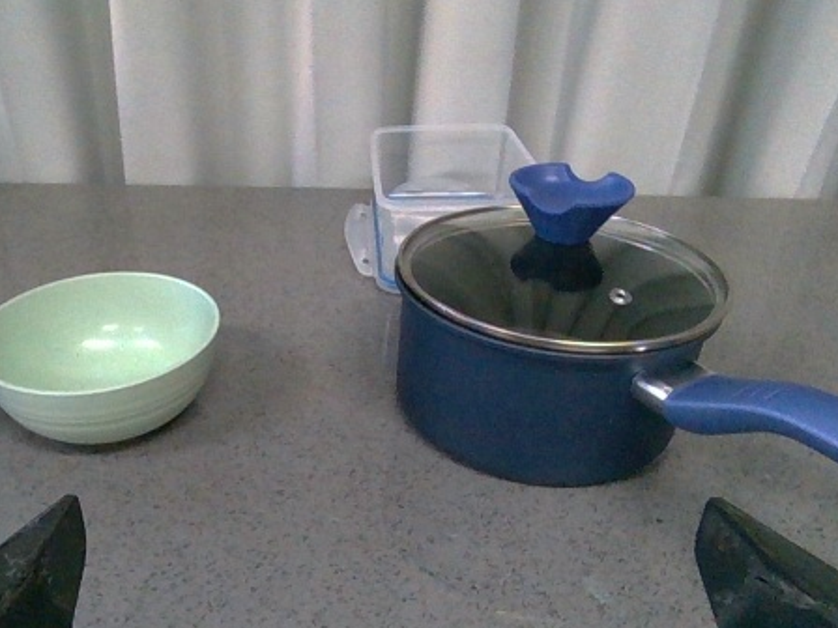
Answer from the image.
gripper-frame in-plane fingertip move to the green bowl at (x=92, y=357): 6 inches left and 7 inches down
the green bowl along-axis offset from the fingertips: 13 inches
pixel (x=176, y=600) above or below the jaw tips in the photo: below
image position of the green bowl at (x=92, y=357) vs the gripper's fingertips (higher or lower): higher
